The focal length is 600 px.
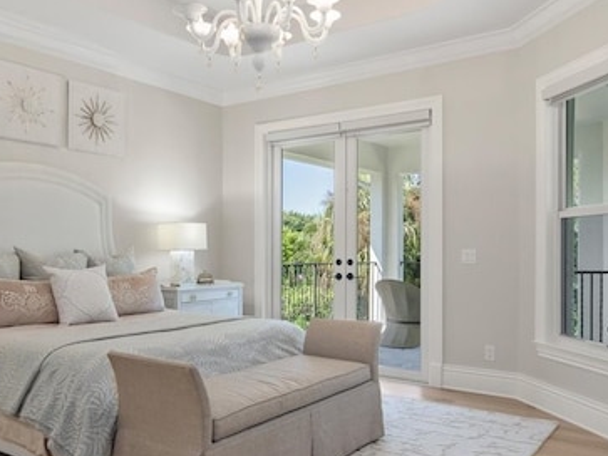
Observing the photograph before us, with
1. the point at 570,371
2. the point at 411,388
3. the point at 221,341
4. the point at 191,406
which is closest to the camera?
the point at 191,406

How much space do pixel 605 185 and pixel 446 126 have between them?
1.34 m

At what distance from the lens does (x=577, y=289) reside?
13.1ft

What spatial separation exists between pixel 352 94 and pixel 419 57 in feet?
2.16

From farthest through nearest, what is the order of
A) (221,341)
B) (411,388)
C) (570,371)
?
(411,388) > (570,371) > (221,341)

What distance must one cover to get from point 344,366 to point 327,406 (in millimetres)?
331

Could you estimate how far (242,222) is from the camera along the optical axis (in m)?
5.86

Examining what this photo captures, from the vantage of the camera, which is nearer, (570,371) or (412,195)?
(570,371)

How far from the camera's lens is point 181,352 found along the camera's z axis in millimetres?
2833

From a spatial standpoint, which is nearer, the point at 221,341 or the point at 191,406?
the point at 191,406

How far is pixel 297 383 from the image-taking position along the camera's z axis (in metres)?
2.83

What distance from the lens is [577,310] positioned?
13.1 ft

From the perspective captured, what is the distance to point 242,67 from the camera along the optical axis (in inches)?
207

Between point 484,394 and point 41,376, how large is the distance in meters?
3.19

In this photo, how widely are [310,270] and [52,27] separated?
2949 millimetres

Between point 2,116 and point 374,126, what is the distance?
2.89 m

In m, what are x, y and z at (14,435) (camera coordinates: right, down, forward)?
(-1.34, 0.95, 2.66)

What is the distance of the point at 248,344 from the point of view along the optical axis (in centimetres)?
322

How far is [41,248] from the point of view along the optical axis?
13.8 ft

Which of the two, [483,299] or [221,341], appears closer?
[221,341]

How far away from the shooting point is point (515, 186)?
4.43 metres

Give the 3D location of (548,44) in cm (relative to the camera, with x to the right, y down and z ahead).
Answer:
(163, -123, 412)

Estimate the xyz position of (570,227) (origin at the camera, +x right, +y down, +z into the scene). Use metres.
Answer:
(1.76, 0.00, 4.07)
